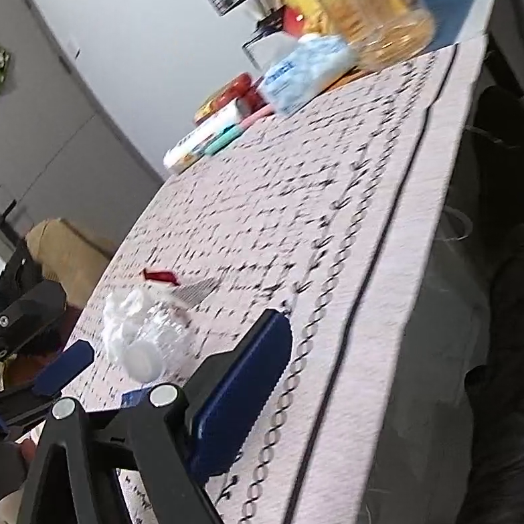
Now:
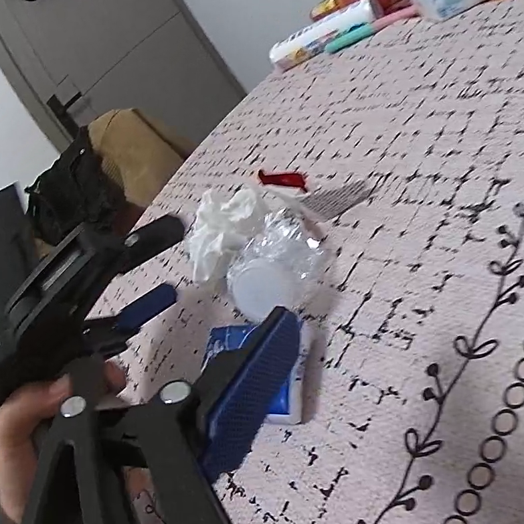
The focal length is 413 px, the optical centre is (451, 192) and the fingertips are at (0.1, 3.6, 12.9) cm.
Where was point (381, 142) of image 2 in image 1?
[228, 240]
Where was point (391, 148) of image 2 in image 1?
[233, 245]
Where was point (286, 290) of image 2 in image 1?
[163, 363]
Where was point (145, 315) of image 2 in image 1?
[64, 378]
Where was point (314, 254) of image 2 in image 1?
[181, 334]
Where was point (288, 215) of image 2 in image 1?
[164, 306]
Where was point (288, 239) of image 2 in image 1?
[161, 325]
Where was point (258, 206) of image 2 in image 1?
[146, 301]
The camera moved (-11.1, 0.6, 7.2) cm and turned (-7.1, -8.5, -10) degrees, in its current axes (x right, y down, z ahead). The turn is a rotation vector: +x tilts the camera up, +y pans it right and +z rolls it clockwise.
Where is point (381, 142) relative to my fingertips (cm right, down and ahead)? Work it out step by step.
In image 1: (228, 240)
Lens distortion: too large to triangulate
Estimated depth ≈ 32.7 cm
Right of the camera ≈ -5.6 cm
Down from the camera ≈ -4.1 cm
Offset = (right, down, depth) - fingertips = (-5.6, -4.1, 32.7) - (0.1, 3.6, 12.9) = (-5.7, -7.7, 19.8) cm
Between the fingers? no
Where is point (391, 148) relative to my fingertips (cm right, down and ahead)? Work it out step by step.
In image 1: (233, 245)
Lens distortion: too large to triangulate
Estimated depth ≈ 31.2 cm
Right of the camera = (x - centre x) · depth / focal length = (391 - 451) · 31.2 / 413 = -4.5 cm
Down from the camera = (y - centre y) · depth / focal length = (148 - 192) · 31.2 / 413 = -3.3 cm
Offset = (right, down, depth) - fingertips = (-4.5, -3.3, 31.2) - (0.1, 3.6, 12.9) = (-4.6, -6.9, 18.3) cm
Between the fingers? no
